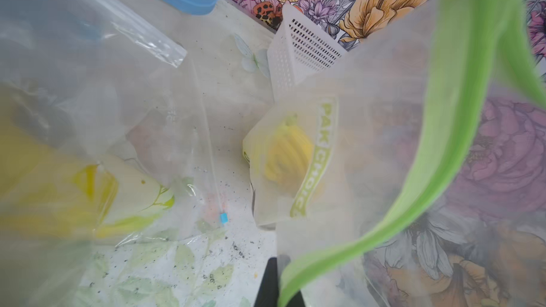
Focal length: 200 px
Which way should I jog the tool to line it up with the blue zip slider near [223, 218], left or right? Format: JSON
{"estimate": "left"}
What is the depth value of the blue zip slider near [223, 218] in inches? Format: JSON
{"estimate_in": 12.7}
